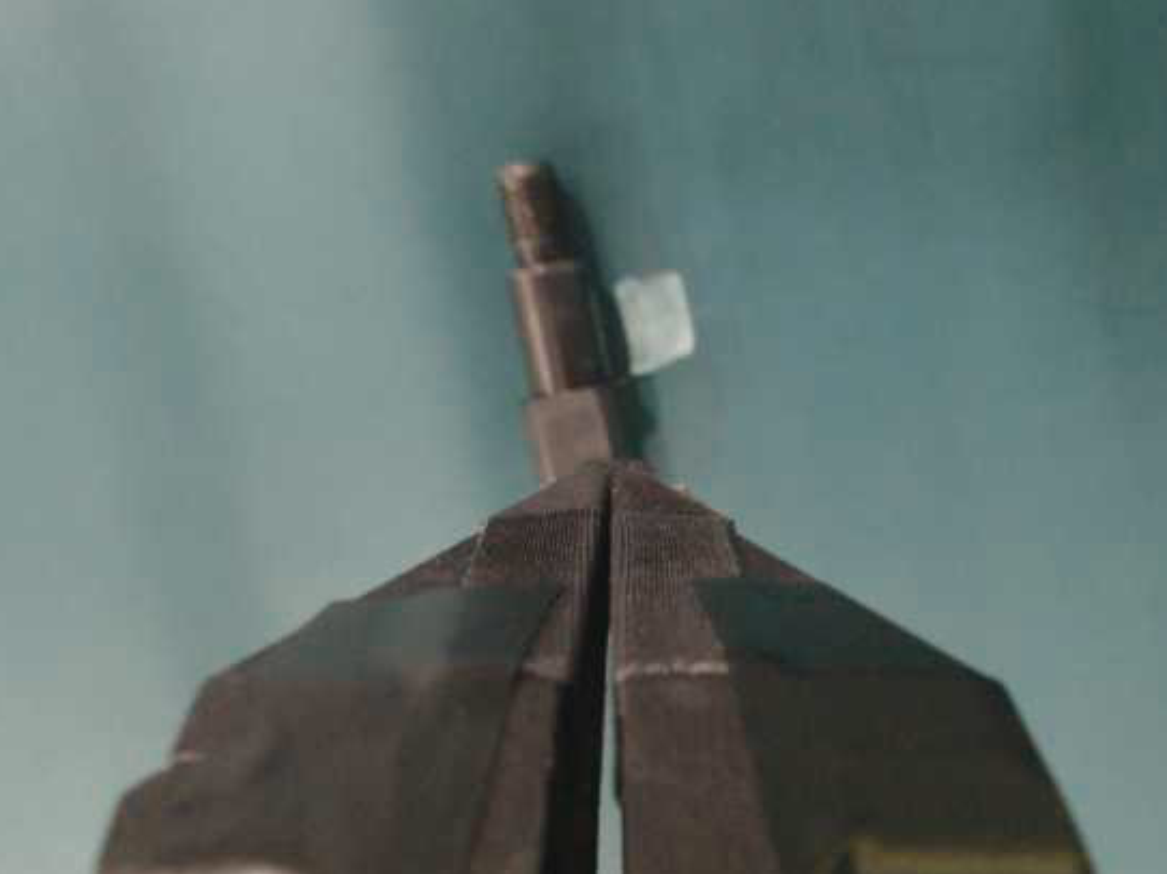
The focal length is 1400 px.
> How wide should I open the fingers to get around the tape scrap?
around 0.012 m
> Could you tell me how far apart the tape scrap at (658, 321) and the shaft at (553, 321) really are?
around 0.021 m
